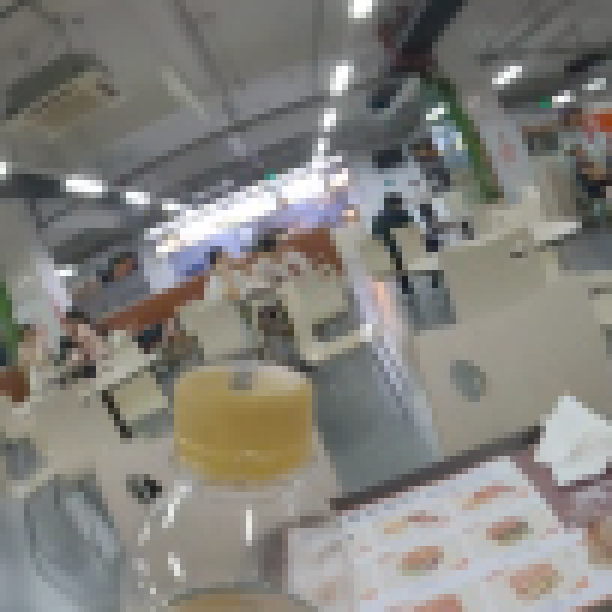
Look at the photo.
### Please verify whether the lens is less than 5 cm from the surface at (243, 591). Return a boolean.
False

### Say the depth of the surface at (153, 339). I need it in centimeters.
640.6 cm

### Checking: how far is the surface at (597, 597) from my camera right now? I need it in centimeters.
30.6 cm

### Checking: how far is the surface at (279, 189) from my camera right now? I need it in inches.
285.4 in

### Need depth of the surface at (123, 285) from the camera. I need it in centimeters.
703.7 cm

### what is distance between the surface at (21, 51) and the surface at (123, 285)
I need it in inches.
158.3 in

